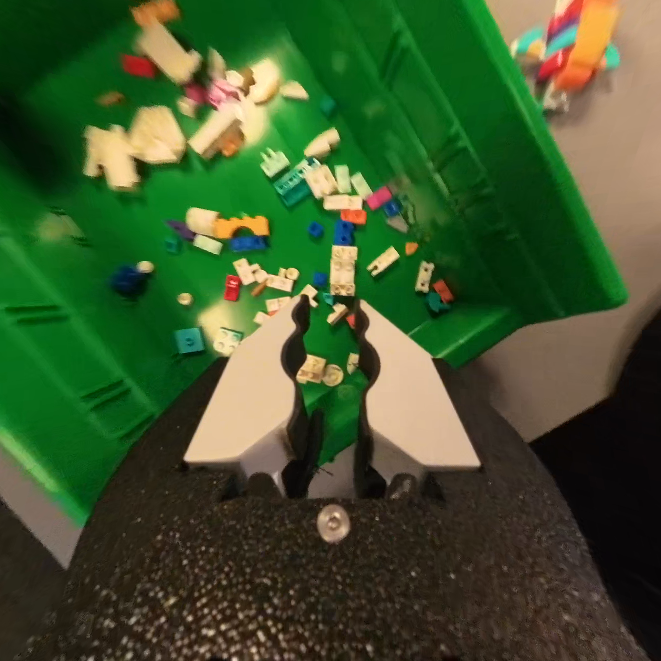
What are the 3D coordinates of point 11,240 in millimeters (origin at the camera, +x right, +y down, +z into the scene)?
(-153, -44, 134)

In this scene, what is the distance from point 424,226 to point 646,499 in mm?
273

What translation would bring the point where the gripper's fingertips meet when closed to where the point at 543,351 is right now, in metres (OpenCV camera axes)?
(0.165, 0.032, 0.062)

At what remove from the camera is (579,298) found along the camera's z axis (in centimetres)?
11.6

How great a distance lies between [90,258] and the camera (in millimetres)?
174

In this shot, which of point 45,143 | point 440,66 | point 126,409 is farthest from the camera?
point 45,143

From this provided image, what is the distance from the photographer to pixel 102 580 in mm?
46

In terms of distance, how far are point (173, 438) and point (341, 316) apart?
14.1 cm

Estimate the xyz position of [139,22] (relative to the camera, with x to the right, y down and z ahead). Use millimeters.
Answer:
(-113, -182, 164)

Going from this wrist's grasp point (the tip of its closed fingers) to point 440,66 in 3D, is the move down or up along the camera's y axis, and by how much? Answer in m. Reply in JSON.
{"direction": "up", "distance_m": 0.087}

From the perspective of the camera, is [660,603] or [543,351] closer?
[543,351]

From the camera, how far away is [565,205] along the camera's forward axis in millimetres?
100

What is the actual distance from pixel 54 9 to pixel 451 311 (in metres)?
0.281

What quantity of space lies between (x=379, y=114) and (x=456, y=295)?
11.9 cm

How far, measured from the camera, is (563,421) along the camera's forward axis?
223 mm

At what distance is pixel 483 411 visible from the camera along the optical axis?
76mm

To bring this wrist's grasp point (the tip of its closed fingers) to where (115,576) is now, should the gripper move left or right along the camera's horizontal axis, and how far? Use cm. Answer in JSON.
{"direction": "left", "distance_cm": 3.6}

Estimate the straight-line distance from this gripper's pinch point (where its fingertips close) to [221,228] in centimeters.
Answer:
8.7

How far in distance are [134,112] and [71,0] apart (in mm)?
49

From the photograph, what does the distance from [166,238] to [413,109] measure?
158 millimetres

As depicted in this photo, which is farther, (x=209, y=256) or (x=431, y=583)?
(x=209, y=256)

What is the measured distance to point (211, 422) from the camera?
72 millimetres

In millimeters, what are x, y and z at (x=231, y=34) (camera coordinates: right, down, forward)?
(-61, -182, 171)

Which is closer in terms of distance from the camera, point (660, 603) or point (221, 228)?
point (221, 228)

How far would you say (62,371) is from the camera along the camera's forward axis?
0.394ft

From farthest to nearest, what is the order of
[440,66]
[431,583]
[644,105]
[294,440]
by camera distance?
[644,105]
[440,66]
[294,440]
[431,583]

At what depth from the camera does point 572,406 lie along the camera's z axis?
22.2cm
